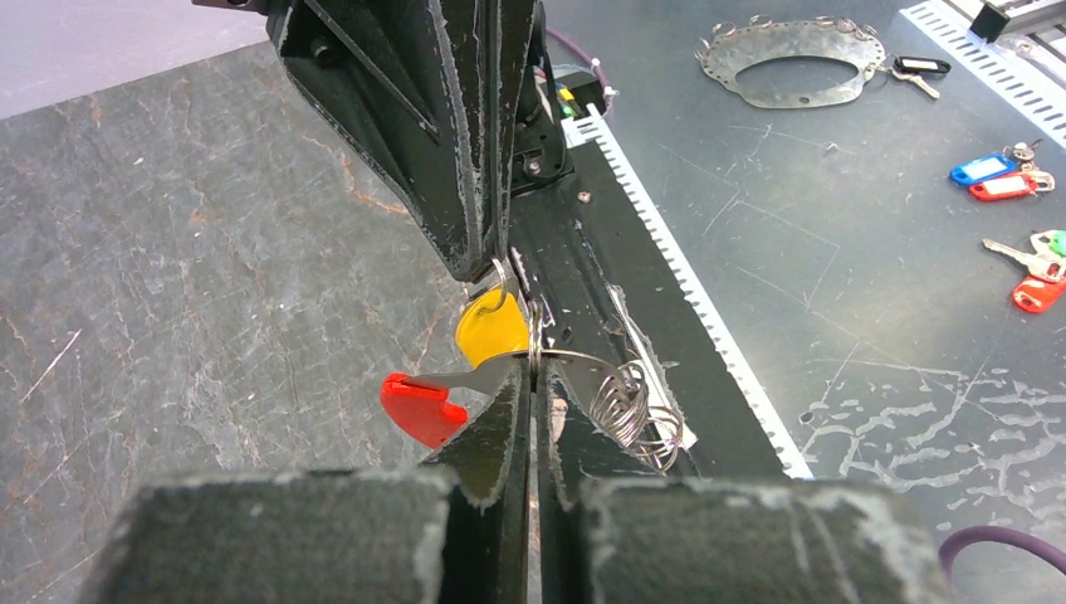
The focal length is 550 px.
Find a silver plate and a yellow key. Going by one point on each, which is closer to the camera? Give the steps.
Silver plate: pixel (757, 44), depth ≈ 54.7 cm
Yellow key: pixel (490, 330), depth ≈ 15.4 cm
Comparison: 15.4 < 54.7
Closer: yellow key
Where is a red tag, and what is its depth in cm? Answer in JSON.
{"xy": [1016, 185], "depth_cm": 43.1}
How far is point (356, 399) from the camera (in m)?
0.405
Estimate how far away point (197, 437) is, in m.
0.404
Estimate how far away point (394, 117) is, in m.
0.143
